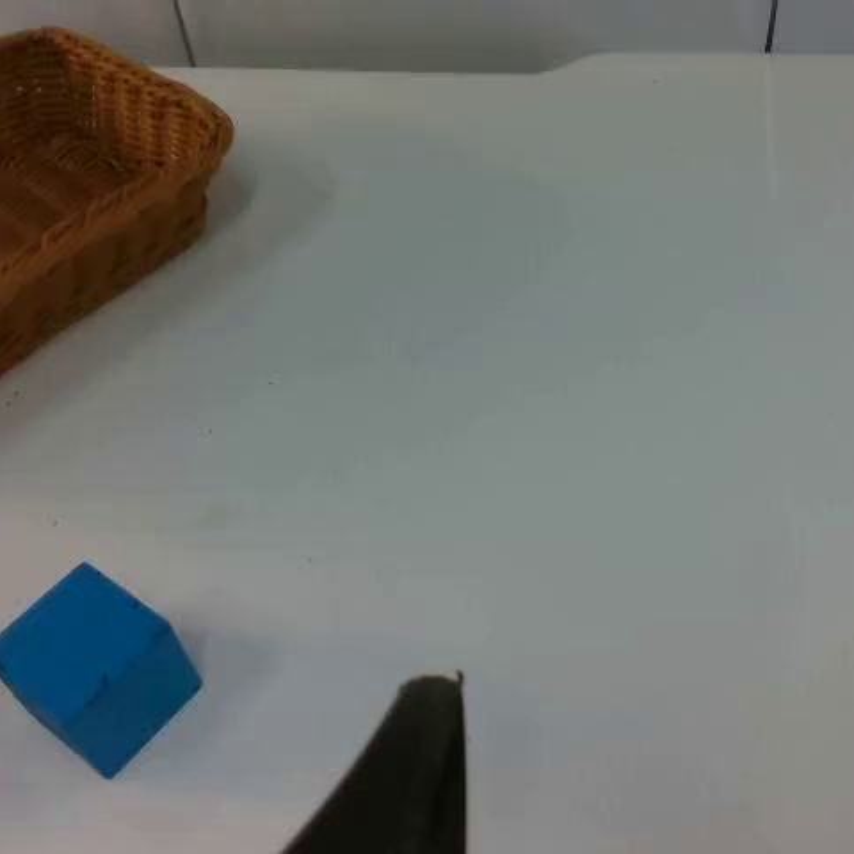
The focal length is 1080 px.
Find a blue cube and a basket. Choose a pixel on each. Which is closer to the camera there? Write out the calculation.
Blue cube: at (93, 662), depth ≈ 39.2 cm
Basket: at (80, 159), depth ≈ 65.9 cm
Comparison: 39.2 < 65.9
Answer: blue cube
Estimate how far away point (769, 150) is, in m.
0.652
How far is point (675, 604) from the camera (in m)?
0.452
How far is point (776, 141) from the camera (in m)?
0.658
